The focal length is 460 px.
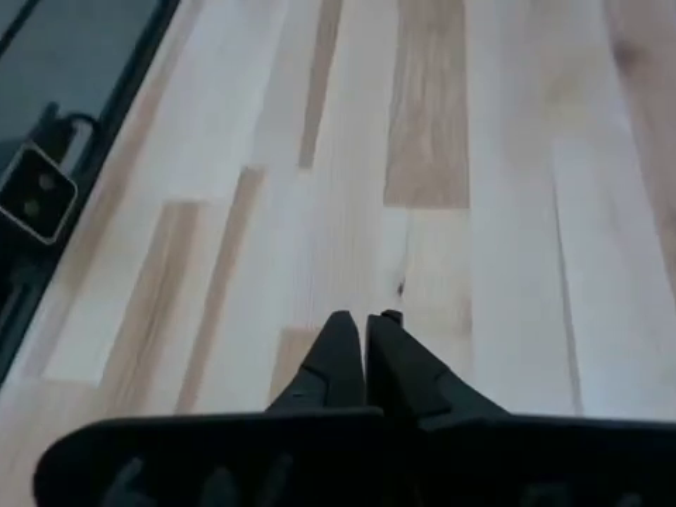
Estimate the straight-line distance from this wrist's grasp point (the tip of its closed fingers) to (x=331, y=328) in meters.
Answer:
0.019

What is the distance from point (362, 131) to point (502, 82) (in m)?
0.093

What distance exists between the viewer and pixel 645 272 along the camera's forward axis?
0.217 metres

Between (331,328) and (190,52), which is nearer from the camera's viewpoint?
(331,328)

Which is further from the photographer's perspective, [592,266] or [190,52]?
[190,52]

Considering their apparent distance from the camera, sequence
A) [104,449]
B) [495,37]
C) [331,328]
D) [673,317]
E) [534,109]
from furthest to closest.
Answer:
[495,37] → [534,109] → [673,317] → [331,328] → [104,449]

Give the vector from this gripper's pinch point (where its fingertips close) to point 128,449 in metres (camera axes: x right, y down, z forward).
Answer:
(-0.023, -0.004, -0.074)

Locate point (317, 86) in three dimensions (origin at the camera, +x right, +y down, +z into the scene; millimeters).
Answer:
(-14, -113, 309)

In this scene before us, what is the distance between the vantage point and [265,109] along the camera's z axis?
0.304m

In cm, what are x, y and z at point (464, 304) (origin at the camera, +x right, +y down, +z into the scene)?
(6.0, 2.5, 22.0)

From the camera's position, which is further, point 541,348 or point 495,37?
point 495,37

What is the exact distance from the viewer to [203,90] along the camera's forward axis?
0.322 meters

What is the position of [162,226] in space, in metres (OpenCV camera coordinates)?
(-0.104, -0.016, 0.267)

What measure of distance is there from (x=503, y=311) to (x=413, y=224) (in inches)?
2.52

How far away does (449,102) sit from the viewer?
28.6 centimetres

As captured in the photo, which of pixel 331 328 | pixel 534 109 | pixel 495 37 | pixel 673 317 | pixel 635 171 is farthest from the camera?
pixel 495 37

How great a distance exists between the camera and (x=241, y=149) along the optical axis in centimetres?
28.9

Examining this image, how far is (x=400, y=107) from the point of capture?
0.289 meters

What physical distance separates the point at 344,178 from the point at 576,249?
0.128 m

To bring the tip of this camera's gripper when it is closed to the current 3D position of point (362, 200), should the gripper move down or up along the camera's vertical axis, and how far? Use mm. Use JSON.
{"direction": "up", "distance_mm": 49}

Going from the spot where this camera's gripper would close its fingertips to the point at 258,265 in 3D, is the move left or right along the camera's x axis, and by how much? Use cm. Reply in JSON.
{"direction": "left", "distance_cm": 5.0}

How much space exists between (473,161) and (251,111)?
0.149m

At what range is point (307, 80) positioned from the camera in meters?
0.313

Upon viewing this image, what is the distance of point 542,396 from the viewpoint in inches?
7.73

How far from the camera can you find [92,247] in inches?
10.44

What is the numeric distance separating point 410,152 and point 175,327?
0.164m

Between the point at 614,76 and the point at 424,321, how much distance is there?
0.197m
